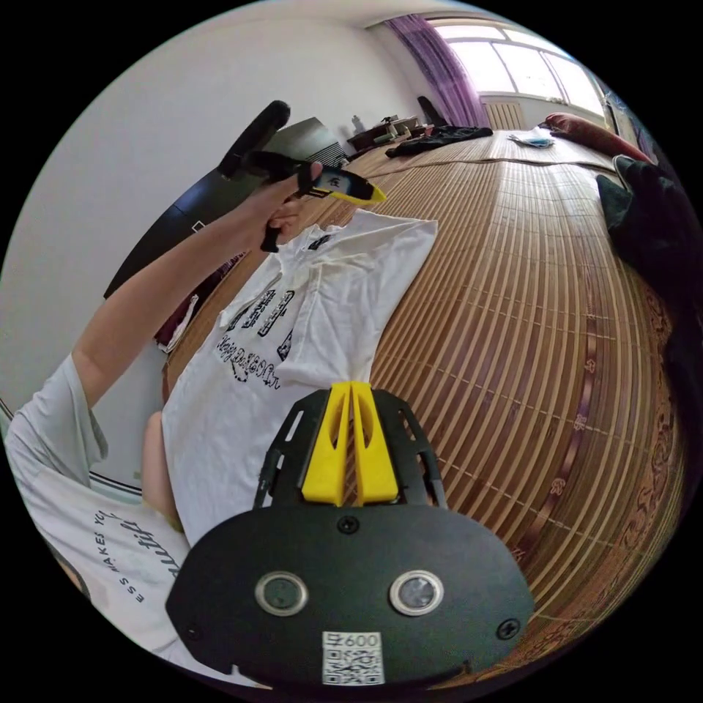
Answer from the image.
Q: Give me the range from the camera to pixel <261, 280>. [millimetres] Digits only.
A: 568
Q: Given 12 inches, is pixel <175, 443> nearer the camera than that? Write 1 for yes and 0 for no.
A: 0
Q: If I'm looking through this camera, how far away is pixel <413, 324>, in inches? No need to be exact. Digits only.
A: 9
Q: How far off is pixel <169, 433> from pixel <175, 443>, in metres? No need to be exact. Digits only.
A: 0.09
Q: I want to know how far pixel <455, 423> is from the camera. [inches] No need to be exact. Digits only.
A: 6
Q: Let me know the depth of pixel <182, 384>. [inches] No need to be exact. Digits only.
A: 22
